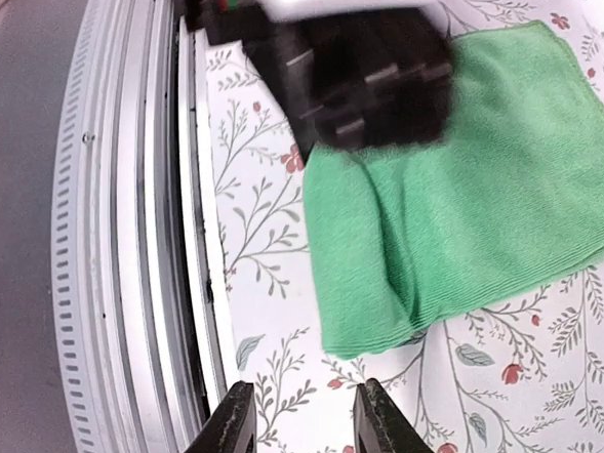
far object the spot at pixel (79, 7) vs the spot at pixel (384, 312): The spot at pixel (79, 7)
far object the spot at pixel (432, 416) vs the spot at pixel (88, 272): The spot at pixel (88, 272)
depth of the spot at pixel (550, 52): 161mm
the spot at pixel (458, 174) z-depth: 171mm
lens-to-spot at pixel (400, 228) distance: 175mm
